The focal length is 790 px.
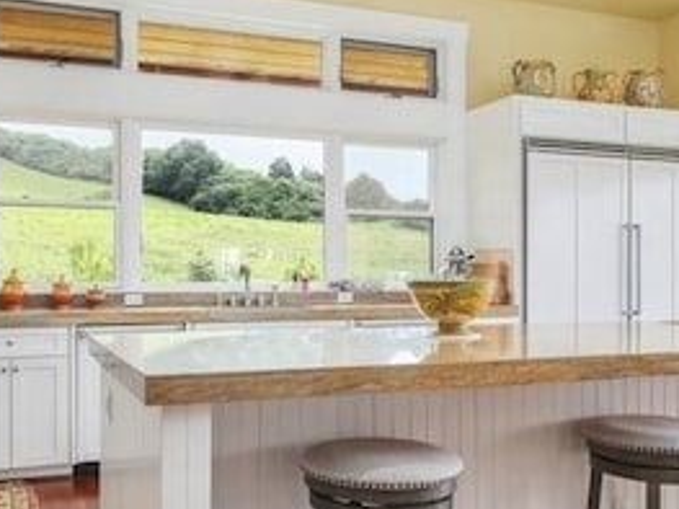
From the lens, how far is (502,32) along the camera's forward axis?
6161 millimetres

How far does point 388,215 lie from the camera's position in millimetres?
5801

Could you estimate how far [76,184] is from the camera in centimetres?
493

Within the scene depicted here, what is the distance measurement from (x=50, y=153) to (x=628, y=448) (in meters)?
3.85

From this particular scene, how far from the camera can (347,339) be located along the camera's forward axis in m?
2.57

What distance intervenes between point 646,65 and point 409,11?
2.20 m

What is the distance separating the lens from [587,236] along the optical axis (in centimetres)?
565

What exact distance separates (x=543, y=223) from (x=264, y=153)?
1.98 m

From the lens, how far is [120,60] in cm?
495

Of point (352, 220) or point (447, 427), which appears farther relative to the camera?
point (352, 220)

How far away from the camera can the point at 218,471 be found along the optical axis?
222 cm

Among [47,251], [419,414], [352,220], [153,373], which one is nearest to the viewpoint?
[153,373]

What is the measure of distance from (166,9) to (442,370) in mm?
3891

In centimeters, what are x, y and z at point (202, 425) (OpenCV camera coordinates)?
(-32, 40, 179)

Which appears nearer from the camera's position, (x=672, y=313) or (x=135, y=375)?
(x=135, y=375)

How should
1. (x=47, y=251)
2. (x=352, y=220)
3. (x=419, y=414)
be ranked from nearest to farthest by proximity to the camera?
(x=419, y=414)
(x=47, y=251)
(x=352, y=220)

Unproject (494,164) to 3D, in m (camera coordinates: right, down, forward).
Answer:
(1.09, -0.64, 5.69)

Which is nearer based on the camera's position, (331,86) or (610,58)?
(331,86)

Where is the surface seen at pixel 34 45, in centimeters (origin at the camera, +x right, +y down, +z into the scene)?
(-189, -129, 478)

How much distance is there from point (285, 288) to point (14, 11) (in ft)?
8.00

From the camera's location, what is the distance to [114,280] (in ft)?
16.2

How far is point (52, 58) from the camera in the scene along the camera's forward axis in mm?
4807

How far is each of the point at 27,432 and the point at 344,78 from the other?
318 centimetres
